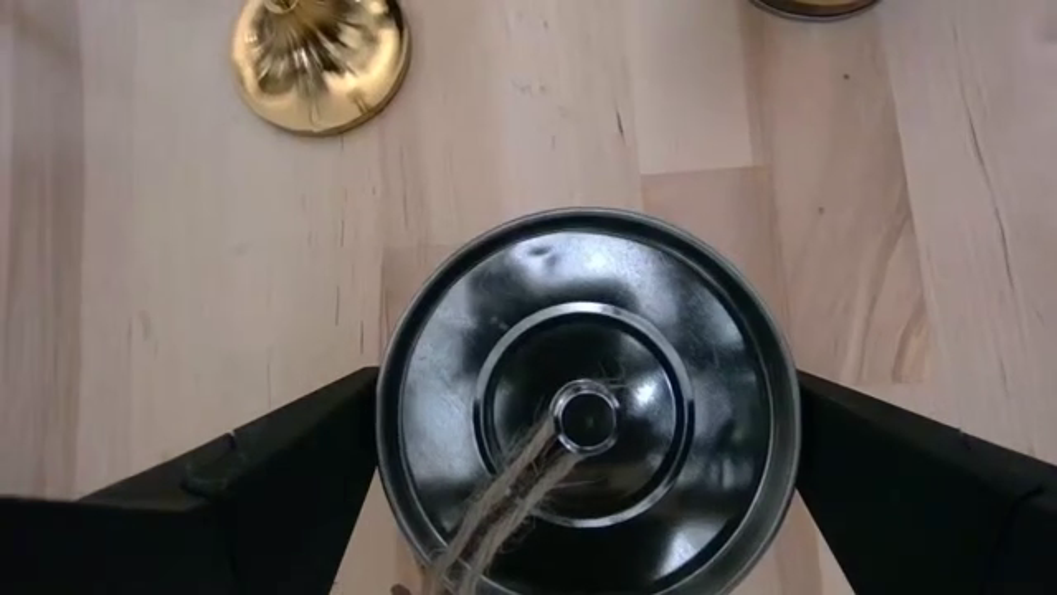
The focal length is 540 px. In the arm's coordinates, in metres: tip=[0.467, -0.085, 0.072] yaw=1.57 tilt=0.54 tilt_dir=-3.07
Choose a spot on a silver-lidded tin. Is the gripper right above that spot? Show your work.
Silver-lidded tin: at (587, 412)
Where the gripper would land: (582, 396)
Offset right in the image ≈ 0.000 m
Offset up in the image ≈ -0.003 m
Image right, in the arm's axes = (cos(yaw), sin(yaw)) = (cos(1.57), sin(1.57)) = (0.001, 1.000)
Image up, in the arm's axes = (-sin(yaw), cos(yaw)) = (-1.000, 0.001)
Move = offset right × image right + offset up × image up = 0.000 × (0.001, 1.000) + (-0.003) × (-1.000, 0.001) = (0.003, 0.000) m
Target = tip + move = (0.467, -0.085) + (0.003, 0.000) = (0.470, -0.085) m
Length of the move = √(0.003² + 0.000²) = 0.003 m
Lined up (within 0.02 m)? 0.003 < 0.02, so yes
